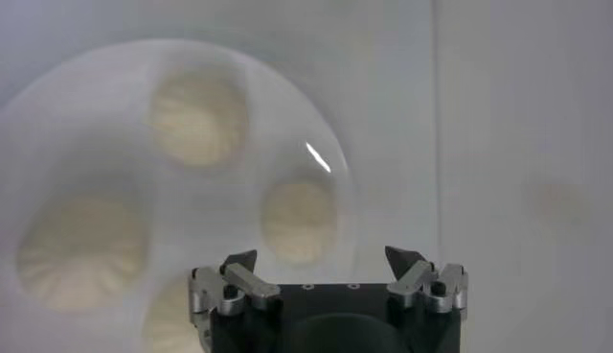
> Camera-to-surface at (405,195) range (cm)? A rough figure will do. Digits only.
44
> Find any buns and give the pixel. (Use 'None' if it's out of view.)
(298,222)
